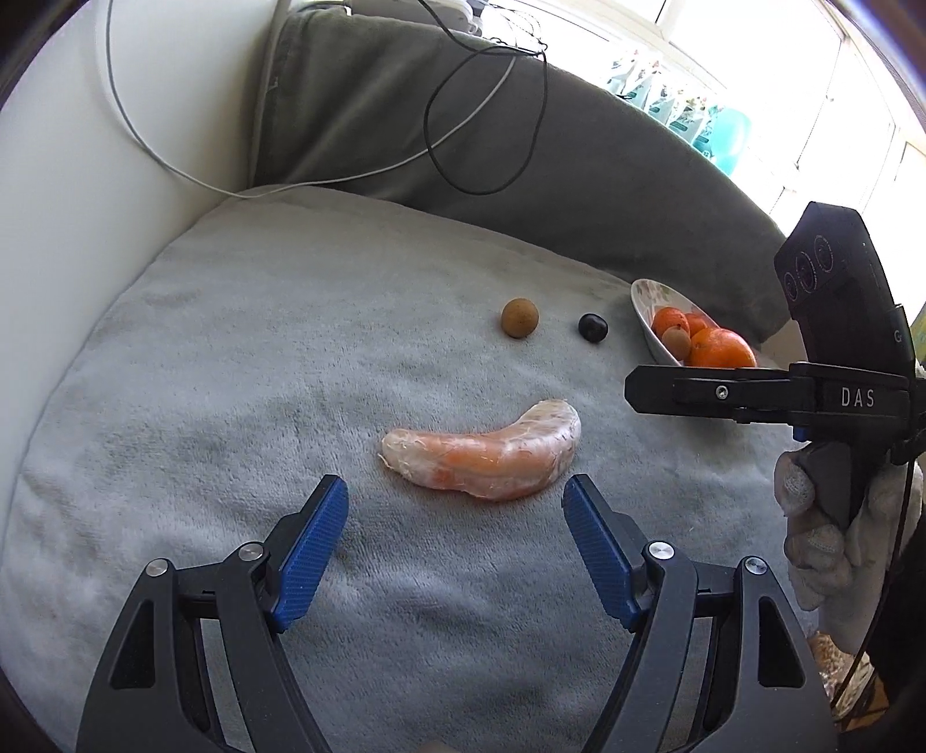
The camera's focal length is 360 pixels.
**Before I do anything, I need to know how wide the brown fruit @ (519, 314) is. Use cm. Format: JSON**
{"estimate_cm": 2.5}

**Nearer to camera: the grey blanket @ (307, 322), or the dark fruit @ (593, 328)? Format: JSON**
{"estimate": "grey blanket"}

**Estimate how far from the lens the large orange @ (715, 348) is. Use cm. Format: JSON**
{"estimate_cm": 22.3}

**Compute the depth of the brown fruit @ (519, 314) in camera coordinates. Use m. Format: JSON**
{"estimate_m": 0.226}

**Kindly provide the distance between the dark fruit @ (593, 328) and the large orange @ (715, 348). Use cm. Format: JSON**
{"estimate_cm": 10.5}

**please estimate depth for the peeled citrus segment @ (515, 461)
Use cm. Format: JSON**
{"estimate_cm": 13.8}

